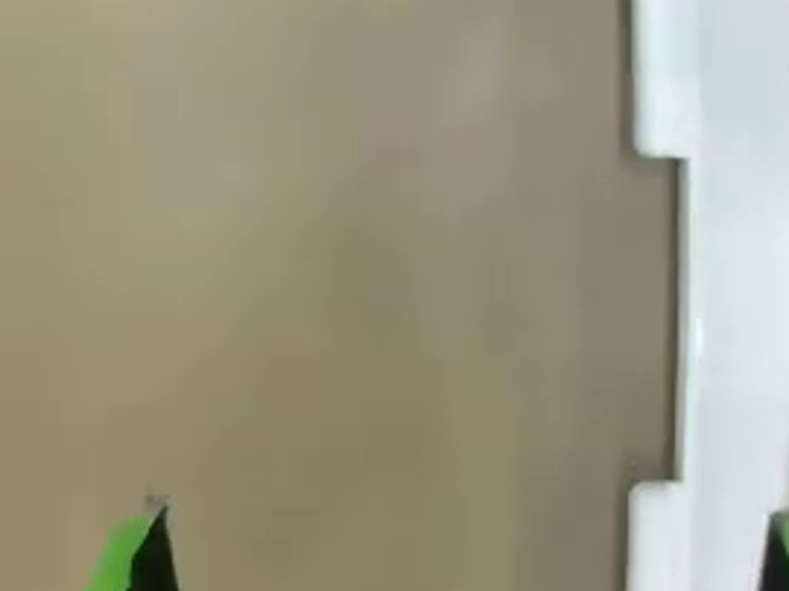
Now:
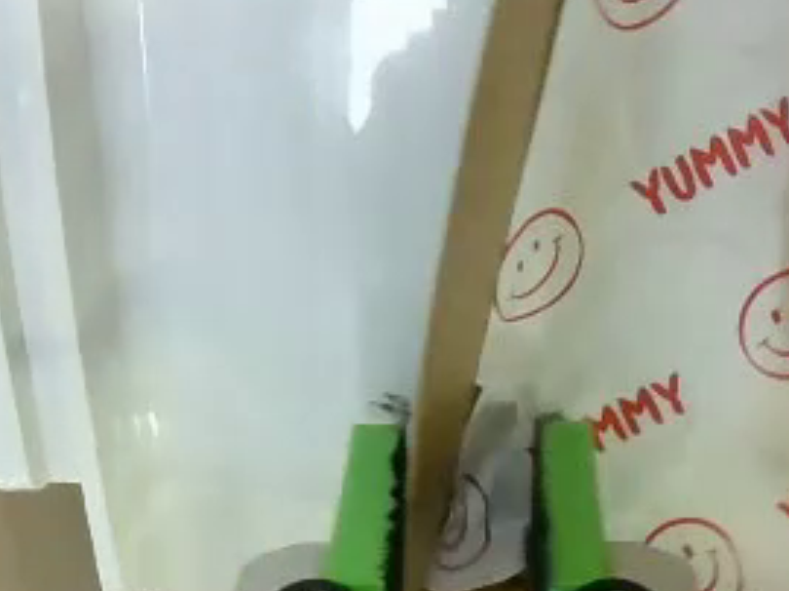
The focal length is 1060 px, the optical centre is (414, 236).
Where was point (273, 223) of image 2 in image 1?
[772, 33]
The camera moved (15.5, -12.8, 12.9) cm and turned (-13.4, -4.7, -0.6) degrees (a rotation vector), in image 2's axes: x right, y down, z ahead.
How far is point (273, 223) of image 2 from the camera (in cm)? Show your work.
Match in image 1: (772, 33)
Lens distortion: too large to triangulate
Depth ≈ 14.8 cm
